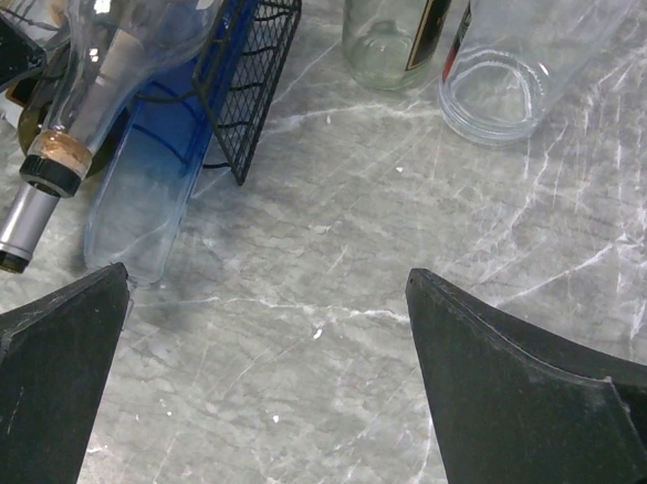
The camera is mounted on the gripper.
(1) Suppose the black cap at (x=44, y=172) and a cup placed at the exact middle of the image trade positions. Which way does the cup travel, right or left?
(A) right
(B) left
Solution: B
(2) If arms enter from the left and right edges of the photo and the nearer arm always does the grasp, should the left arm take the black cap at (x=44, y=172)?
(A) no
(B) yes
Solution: B
